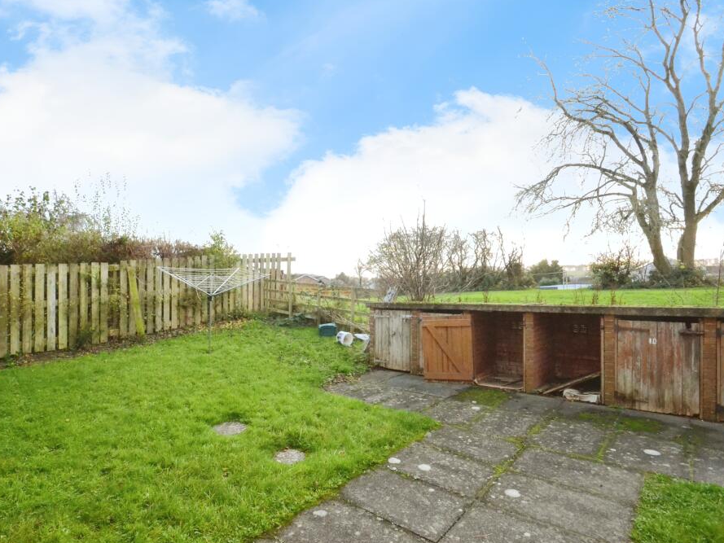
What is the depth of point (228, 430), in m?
3.855
